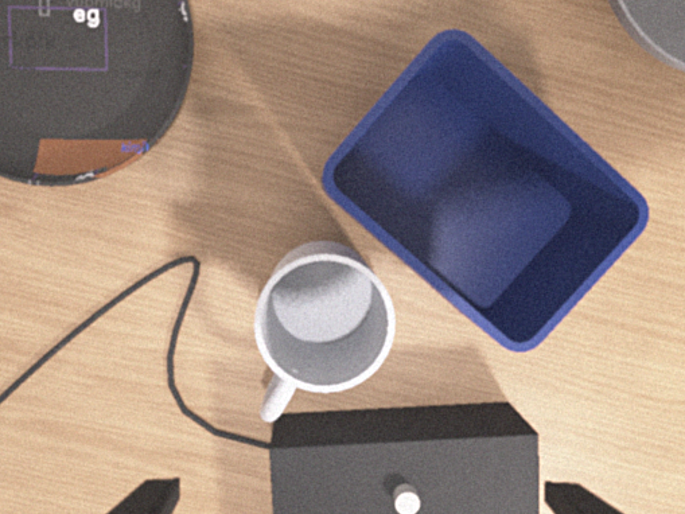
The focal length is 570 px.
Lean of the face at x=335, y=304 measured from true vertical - 90 deg
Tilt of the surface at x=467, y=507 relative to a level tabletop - 0 deg
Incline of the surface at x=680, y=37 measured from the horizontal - 36 deg
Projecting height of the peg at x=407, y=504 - 0.4 in
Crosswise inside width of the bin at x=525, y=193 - 3.7 in
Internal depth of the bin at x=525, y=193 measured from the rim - 3.1 in
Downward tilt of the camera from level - 83 deg
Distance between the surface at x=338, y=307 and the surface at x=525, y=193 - 5.6 in
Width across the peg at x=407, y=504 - 0.5 in
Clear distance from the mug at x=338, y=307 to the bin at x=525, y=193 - 0.6 in
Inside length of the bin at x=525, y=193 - 5.4 in
